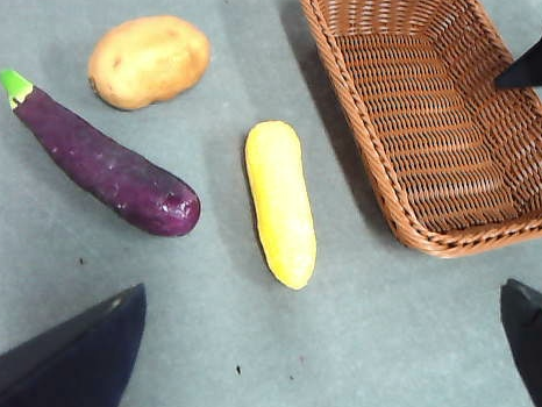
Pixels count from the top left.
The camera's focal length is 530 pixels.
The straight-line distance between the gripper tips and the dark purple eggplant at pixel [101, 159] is 27 centimeters.
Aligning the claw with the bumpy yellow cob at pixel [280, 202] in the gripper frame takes 3 centimeters left and 7 centimeters down.
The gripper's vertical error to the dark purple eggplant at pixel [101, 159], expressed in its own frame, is 3 centimeters down.
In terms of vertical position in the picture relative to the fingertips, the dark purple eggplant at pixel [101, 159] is further up.
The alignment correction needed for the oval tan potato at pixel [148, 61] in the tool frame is 13 centimeters left and 3 centimeters up.
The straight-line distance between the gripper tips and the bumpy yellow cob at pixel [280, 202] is 24 centimeters.
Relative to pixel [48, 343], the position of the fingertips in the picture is higher.
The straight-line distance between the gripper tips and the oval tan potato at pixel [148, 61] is 31 centimeters.
